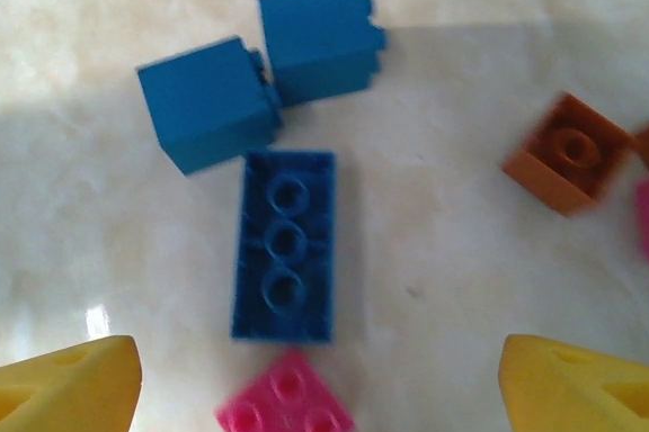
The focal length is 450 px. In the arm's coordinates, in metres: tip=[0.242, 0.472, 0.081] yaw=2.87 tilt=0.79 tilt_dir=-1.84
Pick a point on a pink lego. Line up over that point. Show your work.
Pink lego: at (286, 416)
Where the gripper would land: (319, 354)
Offset right in the picture ≈ -0.010 m
Offset up in the picture ≈ -0.017 m
Picture right, in the arm's axes = (cos(yaw), sin(yaw)) = (cos(2.87), sin(2.87)) = (-0.963, 0.268)
Picture up, in the arm's axes = (-sin(yaw), cos(yaw)) = (-0.268, -0.963)
Move = offset right × picture right + offset up × picture up = -0.010 × (-0.963, 0.268) + (-0.017) × (-0.268, -0.963) = (0.014, 0.014) m
Goal = tip + move = (0.242, 0.472) + (0.014, 0.014) = (0.256, 0.486) m
Distance to move = √(0.014² + 0.014²) = 0.01980 m
Already lined up (within 0.02 m)? 0.01980 < 0.02, so yes
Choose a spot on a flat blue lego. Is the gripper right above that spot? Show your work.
Flat blue lego: at (286, 245)
Where the gripper would land: (319, 354)
Offset right in the picture ≈ -0.011 m
Offset up in the picture ≈ 0.034 m
Picture right, in the arm's axes = (cos(yaw), sin(yaw)) = (cos(2.87), sin(2.87)) = (-0.963, 0.268)
Picture up, in the arm's axes = (-sin(yaw), cos(yaw)) = (-0.268, -0.963)
Move = offset right × picture right + offset up × picture up = -0.011 × (-0.963, 0.268) + 0.034 × (-0.268, -0.963) = (0.001, -0.036) m
Goal = tip + move = (0.242, 0.472) + (0.001, -0.036) = (0.243, 0.436) m
Distance to move = √(0.001² + (-0.036)²) = 0.036 m
Lined up (within 0.02 m)? 0.036 ≥ 0.02, so no
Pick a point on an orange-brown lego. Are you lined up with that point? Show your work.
Orange-brown lego: at (569, 152)
Where the gripper would land: (319, 354)
Offset right in the picture ≈ 0.092 m
Offset up in the picture ≈ 0.069 m
Picture right, in the arm's axes = (cos(yaw), sin(yaw)) = (cos(2.87), sin(2.87)) = (-0.963, 0.268)
Picture up, in the arm's axes = (-sin(yaw), cos(yaw)) = (-0.268, -0.963)
Move = offset right × picture right + offset up × picture up = 0.092 × (-0.963, 0.268) + 0.069 × (-0.268, -0.963) = (-0.107, -0.042) m
Goal = tip + move = (0.242, 0.472) + (-0.107, -0.042) = (0.135, 0.430) m
Distance to move = √((-0.107)² + (-0.042)²) = 0.115 m
Lined up (within 0.02 m)? 0.115 ≥ 0.02, so no
